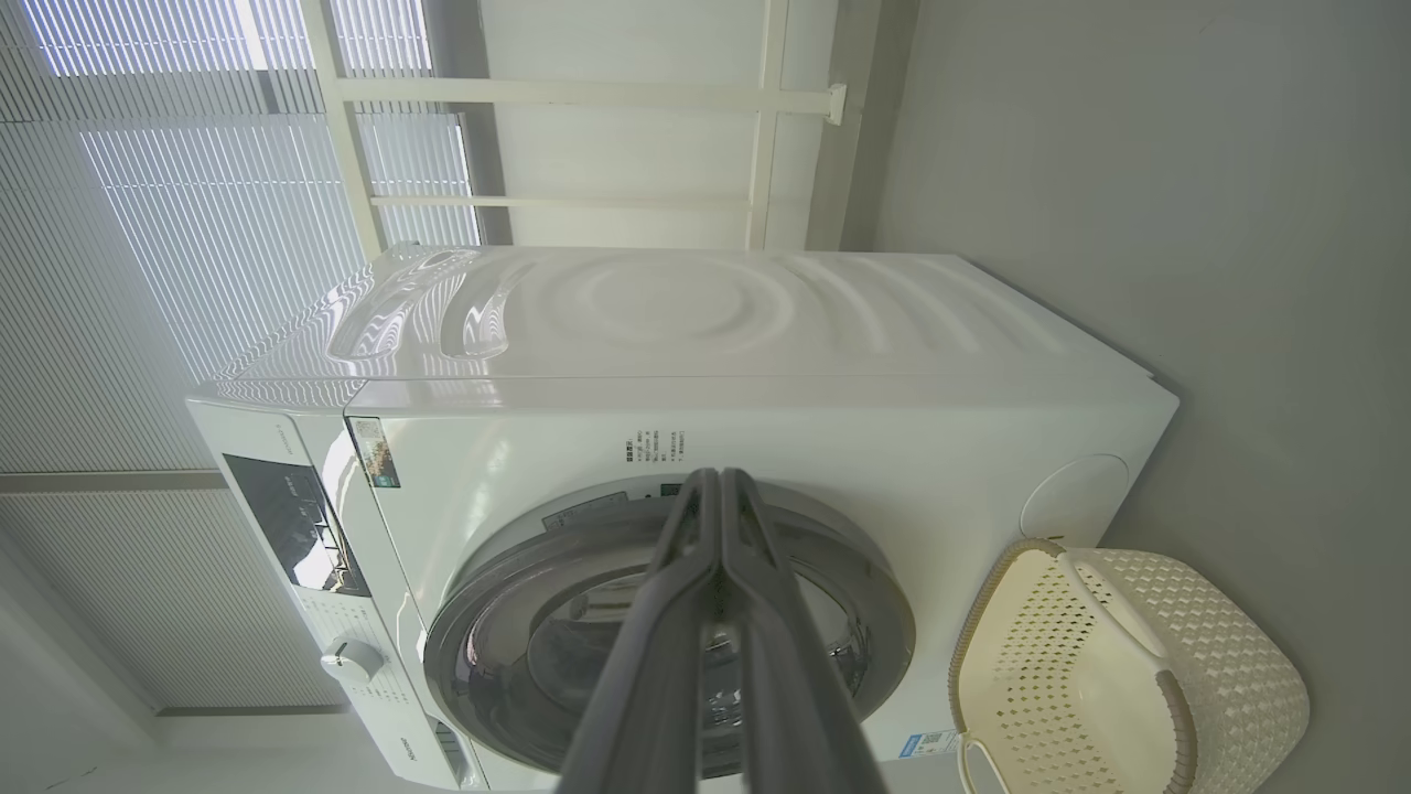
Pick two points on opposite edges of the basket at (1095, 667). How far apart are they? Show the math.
True span ~ 32.1 cm
Edges: (951, 667), (1292, 667)
Span in pixels = 1292 - 951 = 341 px
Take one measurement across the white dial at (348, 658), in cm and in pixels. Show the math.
True span ~ 5.8 cm
Edges: (328, 647), (375, 674)
Span in pixels = sqrt((375 - 328)**2 + (674 - 647)**2) = 54 px
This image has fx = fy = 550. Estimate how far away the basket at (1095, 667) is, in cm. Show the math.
Distance from the camera = focal length * true span / span in pixels = 550 * 32.1 / 341 = 51.8 cm
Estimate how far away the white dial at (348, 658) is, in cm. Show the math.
Distance from the camera = focal length * true span / span in pixels = 550 * 5.8 / 54 = 59.1 cm
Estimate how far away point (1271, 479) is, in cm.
42.0
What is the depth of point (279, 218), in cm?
143.9
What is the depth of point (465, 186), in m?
1.400
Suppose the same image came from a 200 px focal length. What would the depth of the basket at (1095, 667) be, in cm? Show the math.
Distance from the camera = focal length * true span / span in pixels = 200 * 32.1 / 341 = 18.8 cm
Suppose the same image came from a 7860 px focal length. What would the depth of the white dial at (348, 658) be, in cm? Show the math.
Distance from the camera = focal length * true span / span in pixels = 7860 * 5.8 / 54 = 844.2 cm
